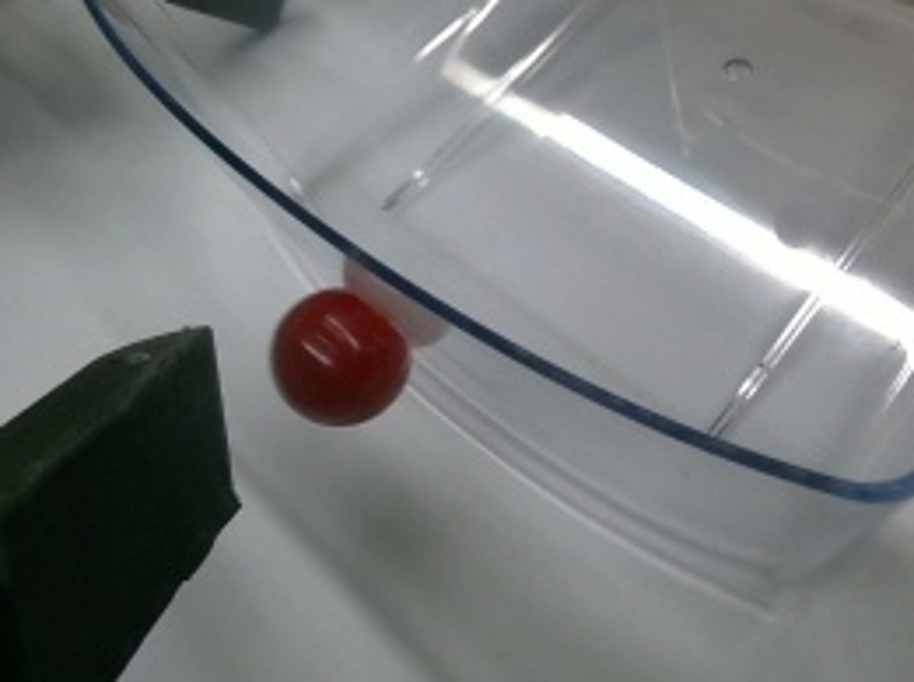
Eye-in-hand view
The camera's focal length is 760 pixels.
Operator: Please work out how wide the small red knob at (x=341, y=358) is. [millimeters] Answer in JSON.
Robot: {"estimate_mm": 18}
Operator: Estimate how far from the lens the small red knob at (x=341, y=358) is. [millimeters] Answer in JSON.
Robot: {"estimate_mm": 97}
